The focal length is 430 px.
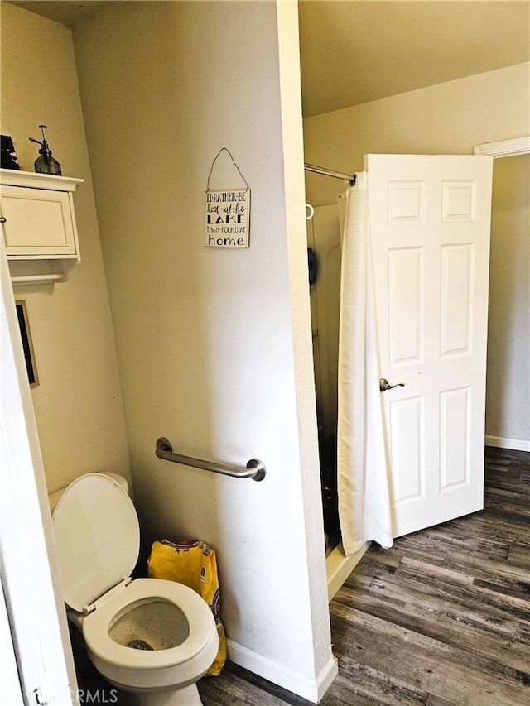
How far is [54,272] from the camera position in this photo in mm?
1569

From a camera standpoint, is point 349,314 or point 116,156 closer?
point 116,156

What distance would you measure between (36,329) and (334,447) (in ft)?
5.32

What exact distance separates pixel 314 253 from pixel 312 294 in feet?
0.82

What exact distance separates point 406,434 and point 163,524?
1.31 m

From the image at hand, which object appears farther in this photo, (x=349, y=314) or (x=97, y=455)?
(x=349, y=314)

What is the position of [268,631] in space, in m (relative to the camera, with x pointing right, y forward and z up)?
(0.01, 1.59, -1.02)

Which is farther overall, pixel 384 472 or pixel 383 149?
pixel 383 149

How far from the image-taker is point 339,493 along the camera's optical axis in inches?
86.0

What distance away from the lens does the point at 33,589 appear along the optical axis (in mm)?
704

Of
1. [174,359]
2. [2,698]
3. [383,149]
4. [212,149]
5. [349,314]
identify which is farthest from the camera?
[383,149]

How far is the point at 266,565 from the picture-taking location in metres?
1.53

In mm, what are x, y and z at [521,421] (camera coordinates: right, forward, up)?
(1908, 3238, -512)

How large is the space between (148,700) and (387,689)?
0.83m

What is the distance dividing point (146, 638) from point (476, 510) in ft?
6.42

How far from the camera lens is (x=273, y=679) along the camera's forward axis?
5.29 ft

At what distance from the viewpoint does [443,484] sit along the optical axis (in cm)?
245

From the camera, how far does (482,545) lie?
7.46 feet

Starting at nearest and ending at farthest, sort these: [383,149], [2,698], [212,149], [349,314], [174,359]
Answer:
[2,698], [212,149], [174,359], [349,314], [383,149]

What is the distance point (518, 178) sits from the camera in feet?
9.90

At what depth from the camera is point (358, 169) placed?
2.92 meters

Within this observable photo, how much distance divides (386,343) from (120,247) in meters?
1.33

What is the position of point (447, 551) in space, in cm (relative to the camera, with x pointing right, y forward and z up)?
(95, 226, -103)
